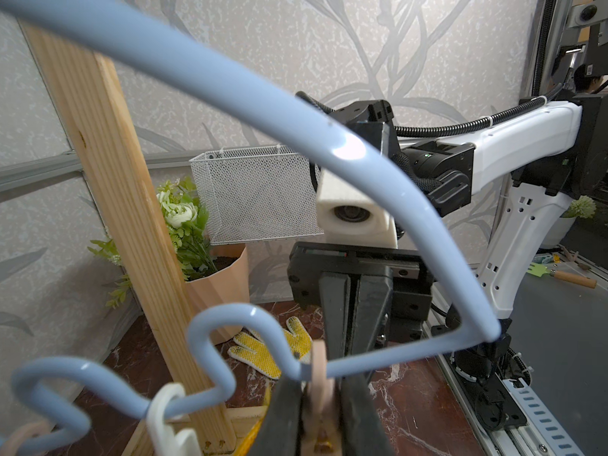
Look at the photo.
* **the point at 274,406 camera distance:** 7 cm.
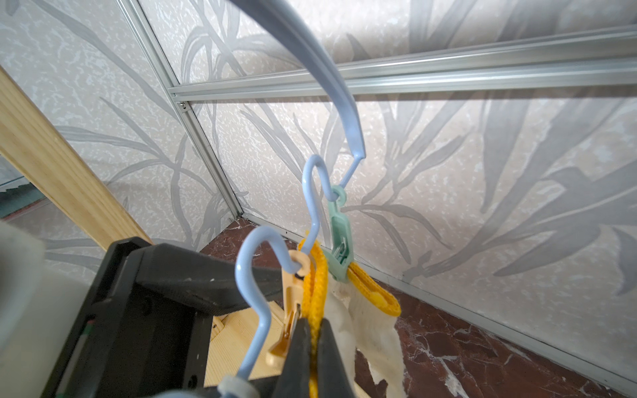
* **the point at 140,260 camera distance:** 11 cm.
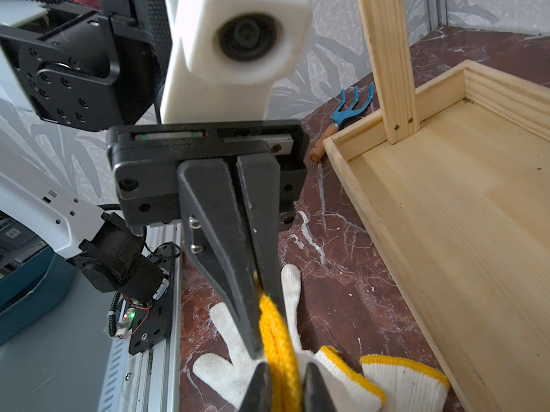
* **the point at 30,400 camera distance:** 46 cm.
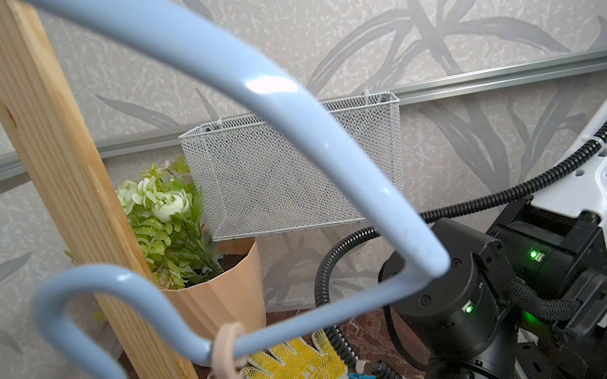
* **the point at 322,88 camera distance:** 59 cm.
